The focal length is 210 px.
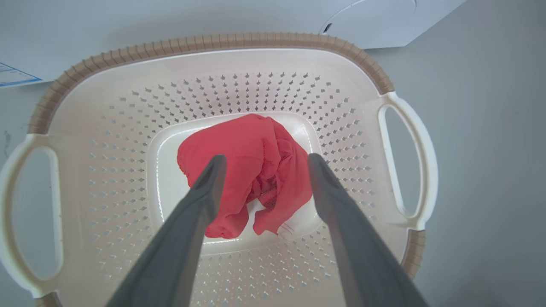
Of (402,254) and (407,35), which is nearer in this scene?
(402,254)

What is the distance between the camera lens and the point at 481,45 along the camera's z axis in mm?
373

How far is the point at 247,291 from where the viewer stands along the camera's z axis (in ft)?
0.687

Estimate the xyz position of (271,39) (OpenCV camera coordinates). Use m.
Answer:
(0.000, -0.095, 0.183)

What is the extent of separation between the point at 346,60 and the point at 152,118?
8.93 inches

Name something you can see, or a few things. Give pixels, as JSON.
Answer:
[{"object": "plain red garment", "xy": [251, 170]}]

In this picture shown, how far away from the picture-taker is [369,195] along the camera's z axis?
0.236 m

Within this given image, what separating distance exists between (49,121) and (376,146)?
0.288 meters

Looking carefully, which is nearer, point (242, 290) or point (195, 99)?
point (242, 290)

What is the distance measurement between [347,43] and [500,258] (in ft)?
1.450

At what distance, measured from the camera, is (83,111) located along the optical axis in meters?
0.176

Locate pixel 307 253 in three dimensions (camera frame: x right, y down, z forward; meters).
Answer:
(0.045, 0.131, 0.262)

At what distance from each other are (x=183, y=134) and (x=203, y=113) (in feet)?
0.154

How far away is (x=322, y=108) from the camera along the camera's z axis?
282 millimetres

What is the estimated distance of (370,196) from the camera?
234 mm

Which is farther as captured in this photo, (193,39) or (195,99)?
(195,99)

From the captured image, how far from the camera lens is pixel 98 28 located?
20.2 centimetres

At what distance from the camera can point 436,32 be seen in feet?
1.213
